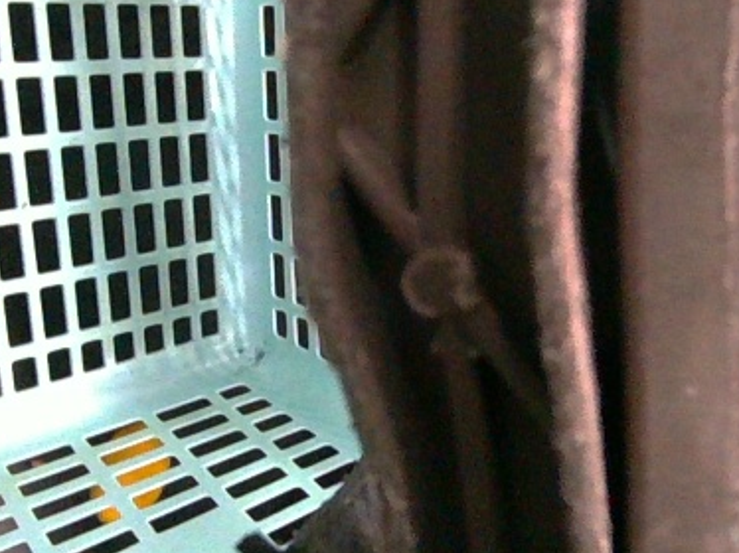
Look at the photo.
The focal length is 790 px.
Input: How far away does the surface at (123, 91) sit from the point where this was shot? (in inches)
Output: 13.1 inches, roughly.
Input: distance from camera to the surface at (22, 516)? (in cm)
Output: Roughly 29.7 centimetres from the viewpoint.
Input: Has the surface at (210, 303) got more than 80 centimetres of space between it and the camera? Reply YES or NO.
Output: NO
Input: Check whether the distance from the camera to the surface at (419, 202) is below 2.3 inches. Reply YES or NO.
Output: NO
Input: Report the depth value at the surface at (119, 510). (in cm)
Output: Depth: 30.0 centimetres.
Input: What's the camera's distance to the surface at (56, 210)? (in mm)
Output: 328 millimetres.
